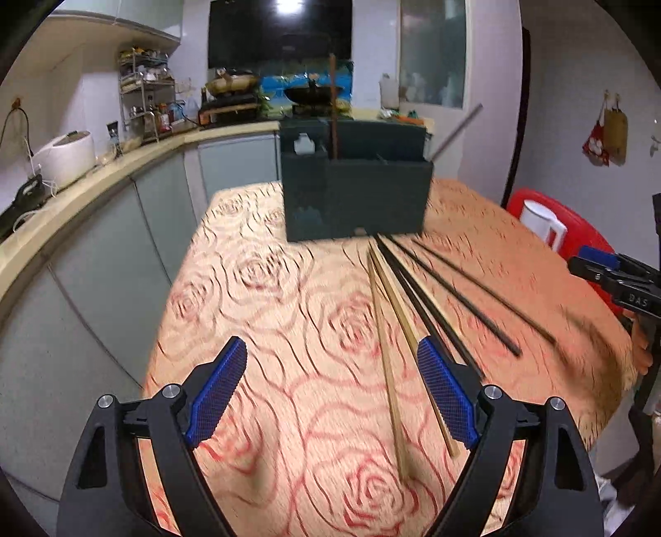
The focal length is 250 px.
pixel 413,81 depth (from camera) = 111.1 cm
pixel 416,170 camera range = 30.9 cm
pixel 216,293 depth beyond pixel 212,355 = 6.5 cm
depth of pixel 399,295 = 27.1 cm
